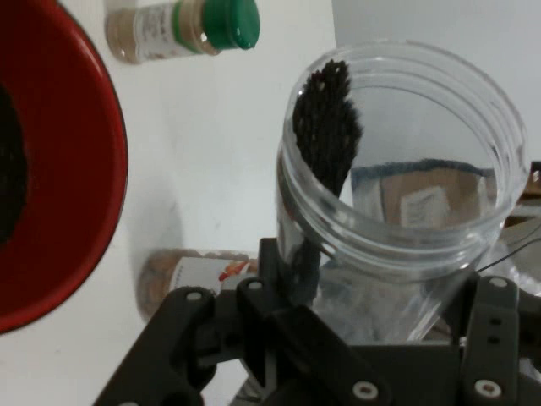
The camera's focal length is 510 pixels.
Can you tell me whether the red bowl at (102, 168) or the surface at (194, 100) is closer to the camera? Tell me briefly.
The red bowl at (102, 168) is nearer.
So which is further, the surface at (1, 101) or the surface at (57, 358)? Tell me briefly.
The more distant is the surface at (57, 358).
How far off is the surface at (47, 28) from whoever took this picture? In m, please. Tell me briefly.
Estimated at 0.249 metres.
Report the depth value at the surface at (523, 78). In m, please. Tell me briefly.
Around 0.874 metres.
Quick check: how far is the surface at (1, 101) from the red bowl at (102, 168)? In m, please. Tell me briefly.
Around 0.061 metres.
i need the depth for the surface at (108, 373)
In m, please. Tell me briefly.
Approximately 0.359 metres.
